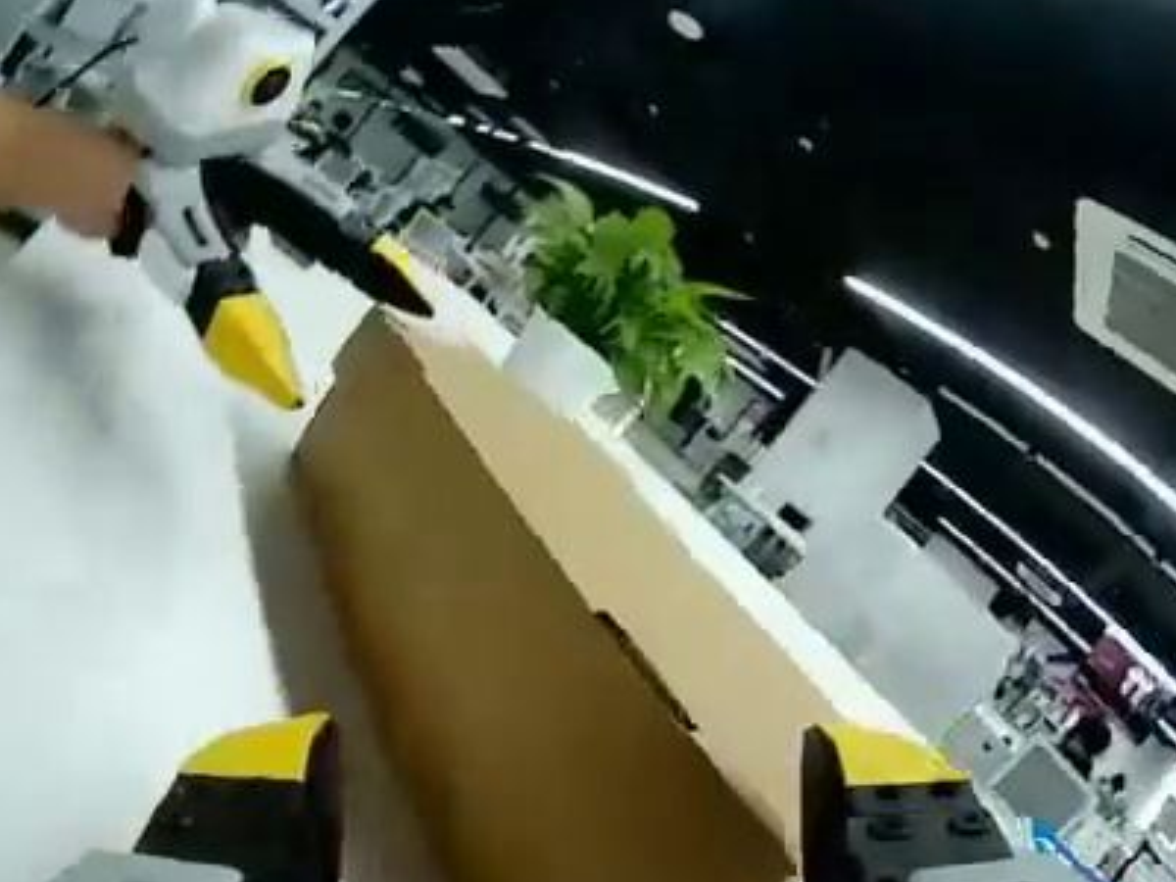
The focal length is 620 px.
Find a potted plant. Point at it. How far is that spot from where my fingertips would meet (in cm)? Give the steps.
Where the fingertips would meet: pixel (602, 703), depth ≈ 12.8 cm
Potted plant: pixel (624, 321), depth ≈ 78.5 cm
Ahead = object depth − fingertip depth = 78.5 − 12.8 = 65.7 cm
Right of the fingertips ≈ 8.4 cm
Down from the fingertips ≈ -22.2 cm
Total distance = √(ahead² + right² + down²) = √(65.7² + 8.4² + (-22.2)²) = 69.9 cm
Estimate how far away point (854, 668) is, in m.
0.995
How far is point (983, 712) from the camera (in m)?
2.239
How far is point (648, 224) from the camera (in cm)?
78.7
